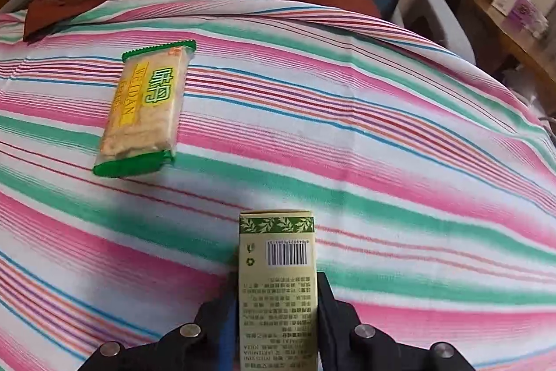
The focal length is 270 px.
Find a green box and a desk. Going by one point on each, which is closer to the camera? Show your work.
Green box: at (276, 296), depth ~ 10.0 cm
Desk: at (370, 130), depth ~ 16.8 cm
Compare the depths: 10.0 < 16.8
Answer: green box
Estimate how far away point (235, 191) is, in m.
0.14
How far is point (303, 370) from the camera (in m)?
0.09
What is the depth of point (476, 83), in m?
0.21
